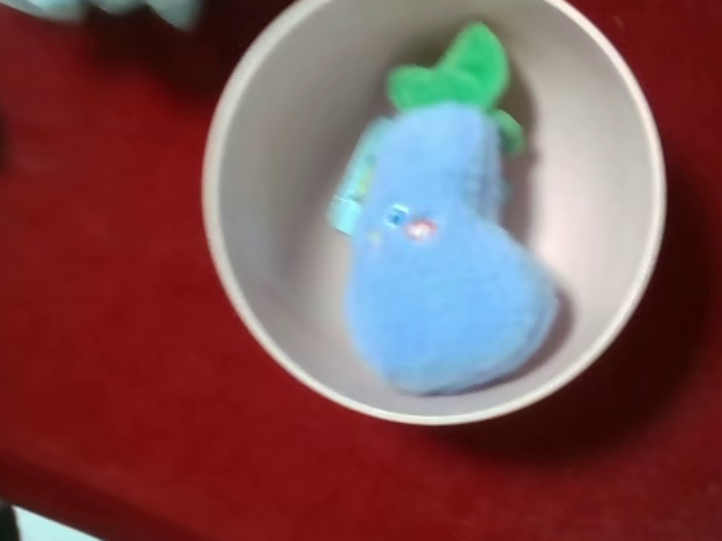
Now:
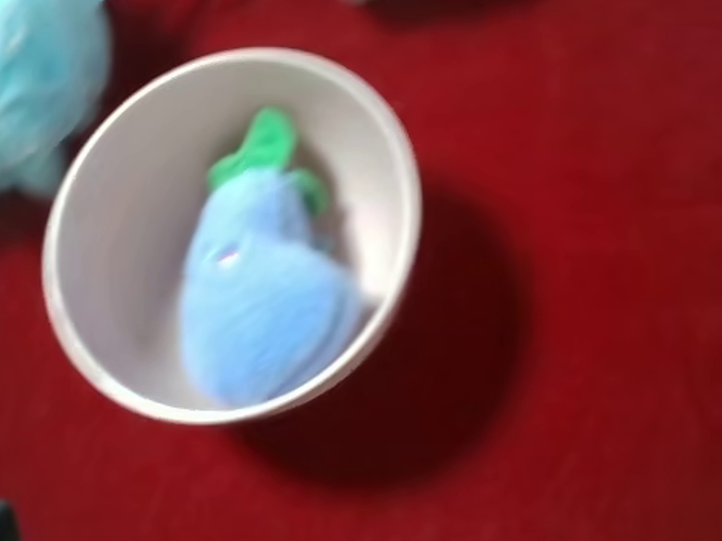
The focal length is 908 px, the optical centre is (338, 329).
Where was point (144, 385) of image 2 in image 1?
[292, 334]
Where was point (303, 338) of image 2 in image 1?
[490, 352]
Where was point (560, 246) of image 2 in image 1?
out of view
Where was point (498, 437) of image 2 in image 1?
[636, 446]
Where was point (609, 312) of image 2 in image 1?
out of view
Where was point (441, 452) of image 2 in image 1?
[572, 445]
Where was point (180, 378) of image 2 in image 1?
[320, 312]
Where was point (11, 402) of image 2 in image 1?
[115, 261]
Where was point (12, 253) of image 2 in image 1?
[132, 83]
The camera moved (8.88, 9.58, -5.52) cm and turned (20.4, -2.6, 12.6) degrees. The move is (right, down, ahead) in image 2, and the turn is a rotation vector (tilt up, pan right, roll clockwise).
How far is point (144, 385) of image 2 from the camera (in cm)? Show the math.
Match in image 1: (292, 334)
Lens distortion: small
With the camera's turn undone = (292, 334) rotated by (-20.4, 2.6, -12.6) degrees = (371, 676)
Parallax in y = 676 - 385 = 291 px
Pixels from centre = 676 - 329 = 347 px
Depth = (focal length * move down - pixels from centre * move ahead) / parallax = (908 * 9.58 - 347 * (-5.52)) / 291 = (8698.64 - (-1915.44)) / 291 = 10614.08 / 291 = 36.5 cm
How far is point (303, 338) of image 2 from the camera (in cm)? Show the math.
Match in image 1: (490, 352)
Lens distortion: small
With the camera's turn undone = (490, 352) rotated by (-20.4, 2.6, -12.6) degrees = (584, 649)
Parallax in y = 649 - 338 = 311 px
Pixels from centre = 649 - 329 = 320 px
Depth = (focal length * move down - pixels from centre * move ahead) / parallax = (908 * 9.58 - 320 * (-5.52)) / 311 = (8698.64 - (-1766.4)) / 311 = 10465.04 / 311 = 33.6 cm
